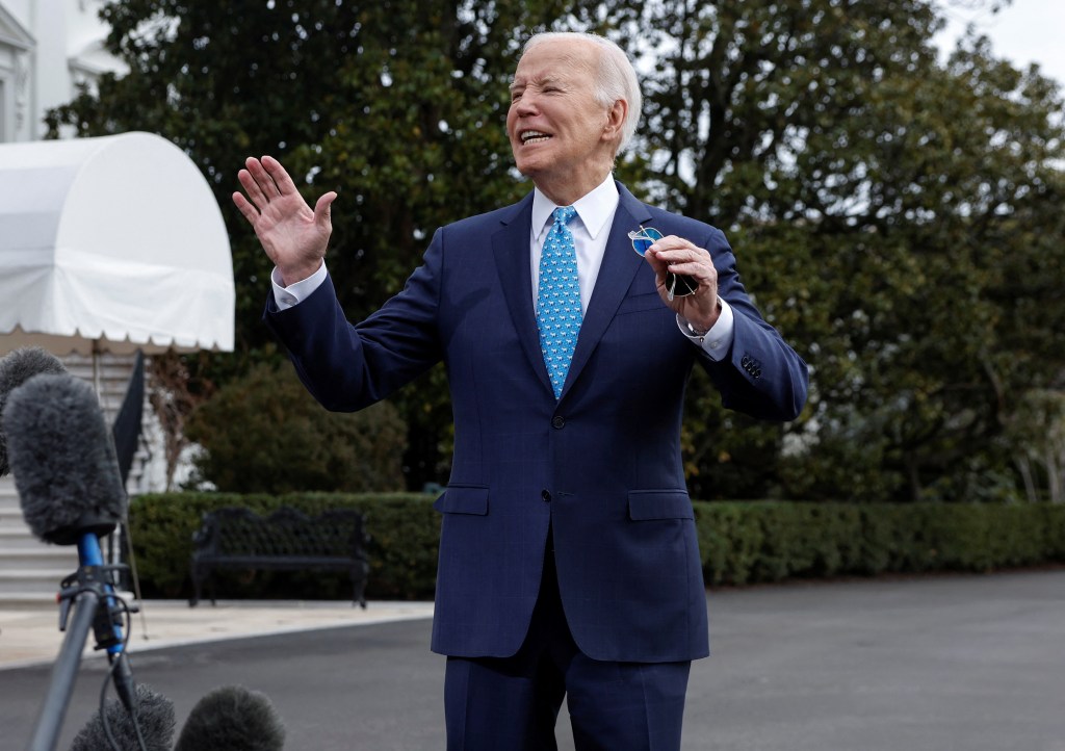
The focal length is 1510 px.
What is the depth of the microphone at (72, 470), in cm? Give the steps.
Edges: (30, 377), (78, 539)
Real span parallel to the image plane: about 21.9 cm
Span in the image = sqrt((78 - 30)^2 + (539 - 377)^2) = 169 px
Distance from the camera = focal length * real span / span in the image = 1510 * 21.9 / 169 = 195.7 cm
